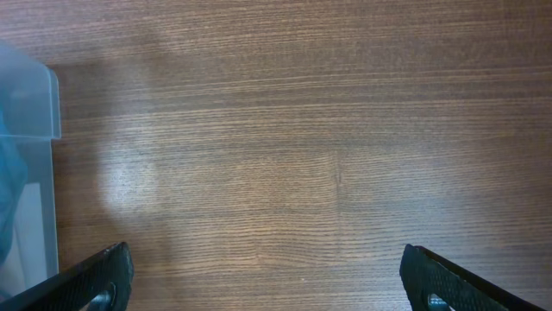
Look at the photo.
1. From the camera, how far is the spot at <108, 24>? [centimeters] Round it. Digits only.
27
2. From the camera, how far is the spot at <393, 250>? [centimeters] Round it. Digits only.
25
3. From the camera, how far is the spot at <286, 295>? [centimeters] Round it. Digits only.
25
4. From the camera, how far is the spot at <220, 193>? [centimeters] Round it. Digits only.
26
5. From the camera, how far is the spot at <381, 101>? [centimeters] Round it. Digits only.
26
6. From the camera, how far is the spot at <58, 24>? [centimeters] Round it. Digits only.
27
